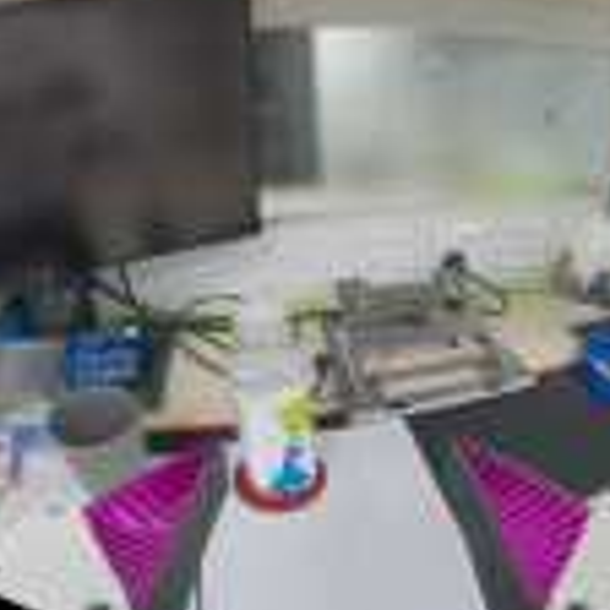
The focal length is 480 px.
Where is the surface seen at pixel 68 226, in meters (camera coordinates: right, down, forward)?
(-0.273, -0.084, 0.493)

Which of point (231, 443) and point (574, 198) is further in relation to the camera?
point (574, 198)

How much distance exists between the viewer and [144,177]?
50.8 centimetres

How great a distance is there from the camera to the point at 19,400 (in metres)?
0.457

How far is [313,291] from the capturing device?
69.5 centimetres

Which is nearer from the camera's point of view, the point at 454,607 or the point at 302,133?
the point at 454,607

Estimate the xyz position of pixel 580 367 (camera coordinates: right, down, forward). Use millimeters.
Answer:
(340, 86, 520)

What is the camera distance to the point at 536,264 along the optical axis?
0.707 meters

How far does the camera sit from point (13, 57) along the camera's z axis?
0.382 meters

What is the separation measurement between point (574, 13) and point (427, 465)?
2.207ft

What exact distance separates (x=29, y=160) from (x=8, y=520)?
37.7 cm

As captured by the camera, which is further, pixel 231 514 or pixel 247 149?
pixel 247 149

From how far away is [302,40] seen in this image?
0.546m

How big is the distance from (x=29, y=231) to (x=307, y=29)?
16.71 inches

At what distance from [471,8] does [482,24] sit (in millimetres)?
29

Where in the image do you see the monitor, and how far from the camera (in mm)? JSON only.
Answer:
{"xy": [46, 144], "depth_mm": 442}

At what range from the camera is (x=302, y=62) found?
1.840ft

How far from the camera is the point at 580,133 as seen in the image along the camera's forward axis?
640 mm
